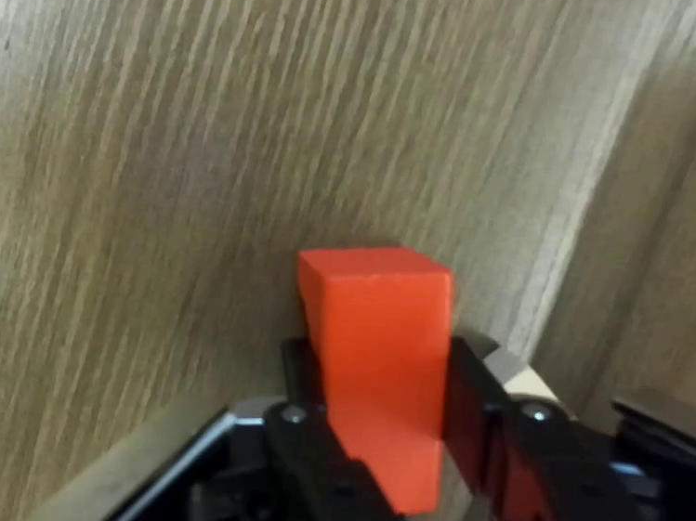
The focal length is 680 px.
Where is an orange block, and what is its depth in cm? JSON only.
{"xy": [375, 290], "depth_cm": 15.2}
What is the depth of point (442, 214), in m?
0.18
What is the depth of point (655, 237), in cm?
19.1
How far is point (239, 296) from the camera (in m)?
0.18
